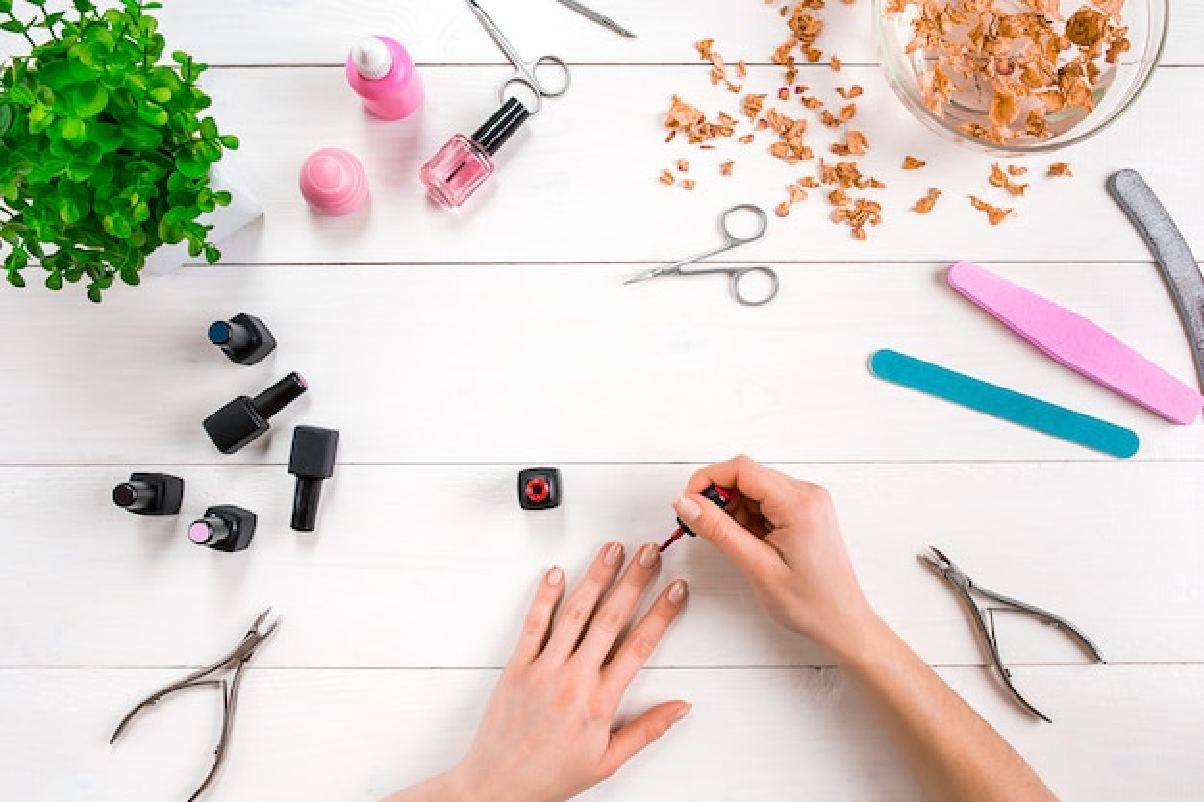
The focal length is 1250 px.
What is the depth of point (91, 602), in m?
0.78
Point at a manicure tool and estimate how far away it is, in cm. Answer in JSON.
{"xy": [1004, 402], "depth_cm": 77.2}
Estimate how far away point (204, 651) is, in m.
0.77
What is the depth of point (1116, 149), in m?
0.78
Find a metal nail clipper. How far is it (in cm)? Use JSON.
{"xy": [989, 620], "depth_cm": 76.7}
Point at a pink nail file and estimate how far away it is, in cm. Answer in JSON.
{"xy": [1078, 343], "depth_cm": 77.1}
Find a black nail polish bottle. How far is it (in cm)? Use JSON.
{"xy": [250, 414], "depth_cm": 74.6}
